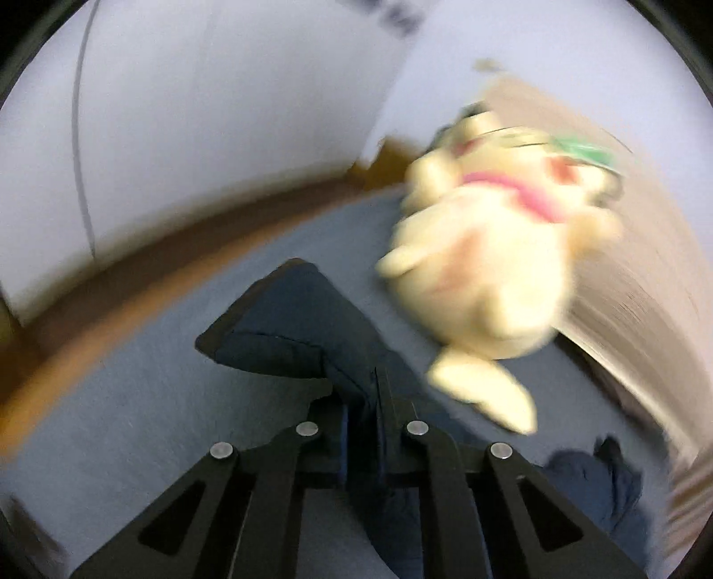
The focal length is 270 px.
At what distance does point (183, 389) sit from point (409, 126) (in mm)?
1656

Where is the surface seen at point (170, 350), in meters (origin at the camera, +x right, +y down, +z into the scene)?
(-0.142, 0.033, 0.171)

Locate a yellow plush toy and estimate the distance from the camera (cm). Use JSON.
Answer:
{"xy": [486, 276], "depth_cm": 22.4}

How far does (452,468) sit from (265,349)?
73mm

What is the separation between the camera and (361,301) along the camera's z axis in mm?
278

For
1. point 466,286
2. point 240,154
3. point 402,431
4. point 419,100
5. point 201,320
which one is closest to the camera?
point 402,431

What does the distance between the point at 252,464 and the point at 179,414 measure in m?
0.13

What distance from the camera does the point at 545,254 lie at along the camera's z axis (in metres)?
0.22

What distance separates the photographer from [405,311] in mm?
292

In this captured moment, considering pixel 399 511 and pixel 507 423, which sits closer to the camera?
pixel 399 511

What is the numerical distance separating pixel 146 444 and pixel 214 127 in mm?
903

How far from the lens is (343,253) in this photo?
32.3 cm

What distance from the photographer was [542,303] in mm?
216

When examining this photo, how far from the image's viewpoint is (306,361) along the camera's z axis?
97 mm

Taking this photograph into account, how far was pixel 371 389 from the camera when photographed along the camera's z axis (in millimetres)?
93

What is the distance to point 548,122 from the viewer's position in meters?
0.34

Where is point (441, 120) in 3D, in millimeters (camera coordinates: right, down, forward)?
(476, -1038, 1206)

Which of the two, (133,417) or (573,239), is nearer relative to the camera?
(133,417)
